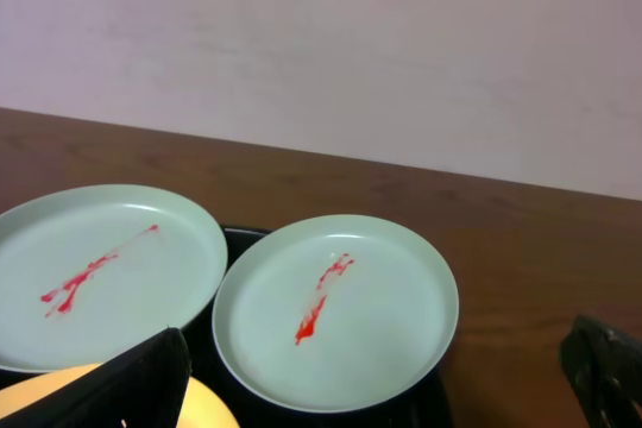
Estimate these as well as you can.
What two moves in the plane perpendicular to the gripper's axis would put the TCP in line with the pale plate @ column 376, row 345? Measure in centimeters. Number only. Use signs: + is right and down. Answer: (+1, +13)
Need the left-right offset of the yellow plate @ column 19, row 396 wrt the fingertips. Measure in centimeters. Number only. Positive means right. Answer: -19
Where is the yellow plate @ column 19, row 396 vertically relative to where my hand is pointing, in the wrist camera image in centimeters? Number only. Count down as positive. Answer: +11
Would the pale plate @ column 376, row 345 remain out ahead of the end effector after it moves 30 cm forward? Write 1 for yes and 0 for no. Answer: 0
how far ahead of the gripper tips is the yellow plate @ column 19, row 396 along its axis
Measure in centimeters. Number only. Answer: 8
